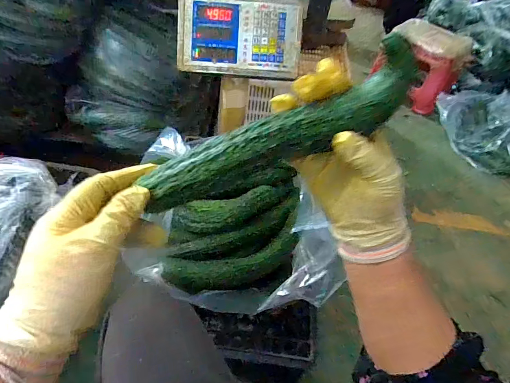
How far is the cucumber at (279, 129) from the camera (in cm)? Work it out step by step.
Edges: (149, 213), (415, 62)
Real size ≈ 24.0 cm
Size in pixels = sqrt((415 - 149)^2 + (213 - 62)^2) = 306 px
Focal length ≈ 320 px
Distance = focal length * real size / size in pixels = 320 * 24.0 / 306 = 25.1 cm
